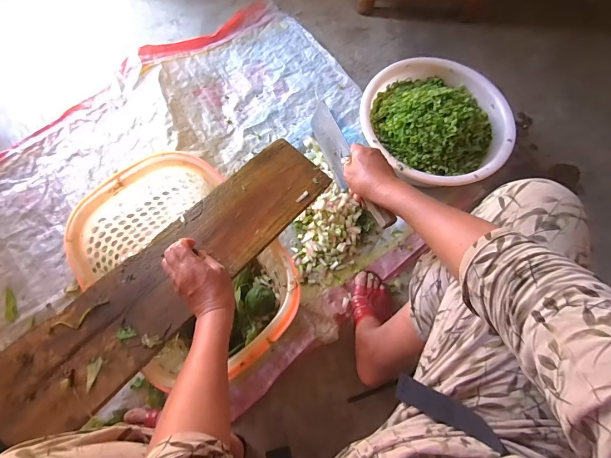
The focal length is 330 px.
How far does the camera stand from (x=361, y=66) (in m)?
1.035

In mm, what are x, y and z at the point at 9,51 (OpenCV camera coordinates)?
(-923, -553, 1011)

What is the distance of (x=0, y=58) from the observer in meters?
1.000

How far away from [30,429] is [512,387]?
61.7 cm

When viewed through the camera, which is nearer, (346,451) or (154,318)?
(346,451)

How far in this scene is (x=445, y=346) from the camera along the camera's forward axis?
43.2 centimetres

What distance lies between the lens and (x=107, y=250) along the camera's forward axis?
2.137 feet

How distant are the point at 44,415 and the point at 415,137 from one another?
0.848 meters

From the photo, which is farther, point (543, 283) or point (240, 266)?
point (240, 266)

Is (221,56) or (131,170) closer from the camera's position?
(131,170)

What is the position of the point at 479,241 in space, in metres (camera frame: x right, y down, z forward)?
(0.185, 0.013, 0.366)

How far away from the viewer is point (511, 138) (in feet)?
2.649

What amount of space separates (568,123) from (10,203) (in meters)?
1.506

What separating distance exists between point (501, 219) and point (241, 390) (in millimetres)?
586

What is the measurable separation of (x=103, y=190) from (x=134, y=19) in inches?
30.98

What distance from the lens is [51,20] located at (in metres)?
1.058

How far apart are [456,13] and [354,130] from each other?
0.679 meters

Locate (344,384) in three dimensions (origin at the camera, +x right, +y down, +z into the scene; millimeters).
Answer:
(83, 331, 717)

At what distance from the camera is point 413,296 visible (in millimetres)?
561

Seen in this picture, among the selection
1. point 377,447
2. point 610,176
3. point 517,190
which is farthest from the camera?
point 610,176

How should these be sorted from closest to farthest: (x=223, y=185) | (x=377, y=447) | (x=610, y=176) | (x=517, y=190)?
1. (x=377, y=447)
2. (x=517, y=190)
3. (x=223, y=185)
4. (x=610, y=176)

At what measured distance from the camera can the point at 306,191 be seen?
1.967 ft

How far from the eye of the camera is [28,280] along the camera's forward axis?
2.452 ft
